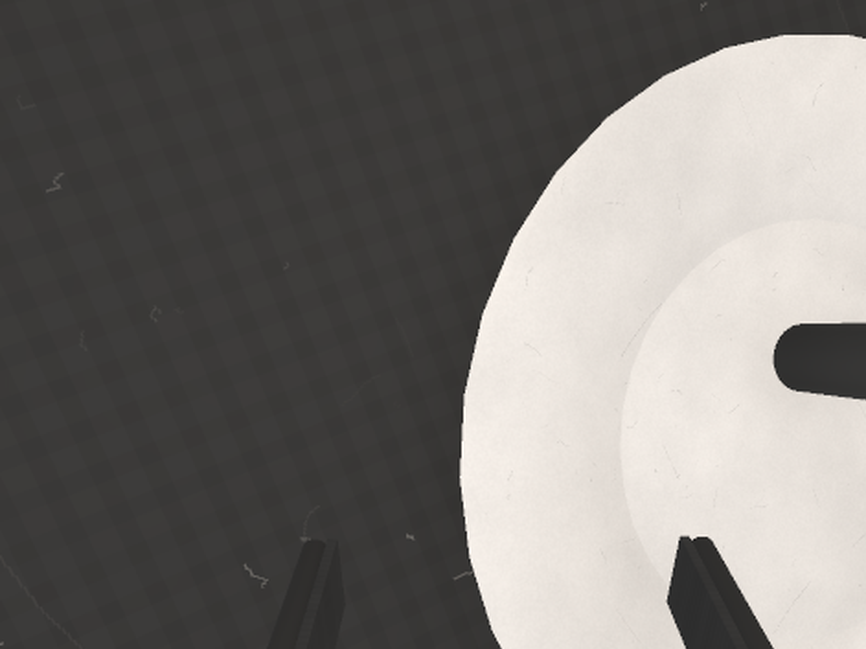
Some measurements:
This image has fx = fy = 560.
Work out how far the cylinder is from the camera's viewpoint. (Unit: cm)
Answer:
13.8
am i left of point column 94, row 168
Answer yes or no.
Answer:
No
Align with the plate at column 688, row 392: left or right?
Answer:
right
Which way and how far, horizontally and vertically, to line the fingers up with the cylinder (cm)?
Answer:
8.9 right; 3.5 up
